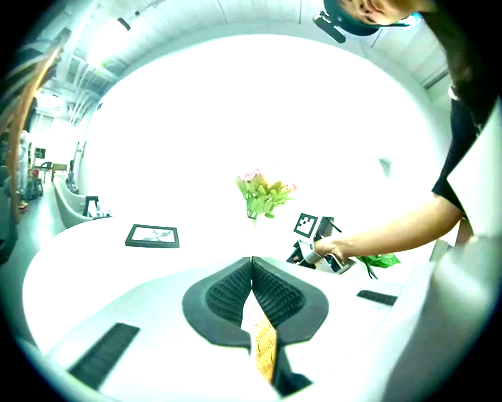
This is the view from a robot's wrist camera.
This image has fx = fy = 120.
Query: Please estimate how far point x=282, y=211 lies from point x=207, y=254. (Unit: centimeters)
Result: 34.0 cm
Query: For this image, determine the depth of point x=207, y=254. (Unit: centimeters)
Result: 33.4 cm
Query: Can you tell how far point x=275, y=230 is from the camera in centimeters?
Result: 51.5 cm
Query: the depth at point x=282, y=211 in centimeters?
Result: 50.4 cm
